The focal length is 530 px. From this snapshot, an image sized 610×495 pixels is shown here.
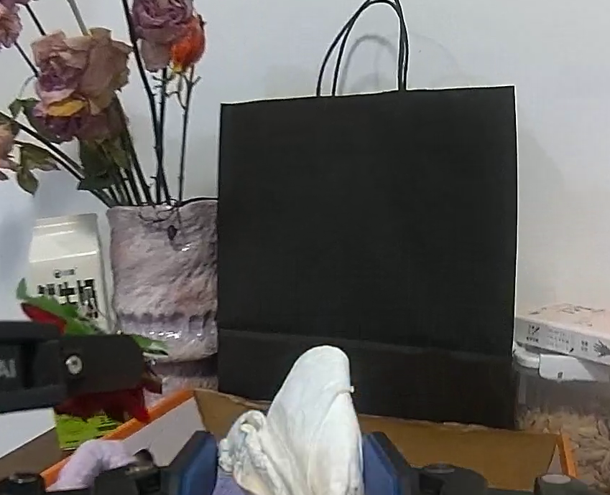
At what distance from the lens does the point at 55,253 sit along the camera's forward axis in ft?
1.54

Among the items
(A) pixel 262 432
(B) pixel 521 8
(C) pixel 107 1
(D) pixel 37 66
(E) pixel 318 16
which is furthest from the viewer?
(C) pixel 107 1

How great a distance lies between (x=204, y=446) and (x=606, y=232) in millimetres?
453

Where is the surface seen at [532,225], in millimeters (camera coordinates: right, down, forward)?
(213, -25, 471)

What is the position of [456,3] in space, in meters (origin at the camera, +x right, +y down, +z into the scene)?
(0.147, -0.242, 0.469)

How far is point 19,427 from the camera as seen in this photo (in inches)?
29.56

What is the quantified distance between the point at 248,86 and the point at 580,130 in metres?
0.34

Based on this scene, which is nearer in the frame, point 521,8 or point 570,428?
point 570,428

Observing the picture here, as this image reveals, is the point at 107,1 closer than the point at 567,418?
No

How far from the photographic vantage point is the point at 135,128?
570mm

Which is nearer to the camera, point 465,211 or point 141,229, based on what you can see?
point 465,211

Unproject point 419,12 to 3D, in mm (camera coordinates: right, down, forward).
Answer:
(113, -235, 483)

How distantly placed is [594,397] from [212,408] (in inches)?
13.03

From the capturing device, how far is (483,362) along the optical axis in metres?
0.38

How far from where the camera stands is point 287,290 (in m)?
0.44

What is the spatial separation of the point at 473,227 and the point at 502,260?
0.03 m

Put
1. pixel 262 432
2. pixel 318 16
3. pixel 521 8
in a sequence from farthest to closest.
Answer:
pixel 318 16 > pixel 521 8 > pixel 262 432

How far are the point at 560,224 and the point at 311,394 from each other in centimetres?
40.5

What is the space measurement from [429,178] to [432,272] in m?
0.07

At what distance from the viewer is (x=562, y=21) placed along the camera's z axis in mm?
435

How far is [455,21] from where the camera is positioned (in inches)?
18.59

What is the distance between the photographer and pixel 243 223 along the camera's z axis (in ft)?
1.48

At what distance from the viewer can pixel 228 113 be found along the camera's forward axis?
45.1 cm
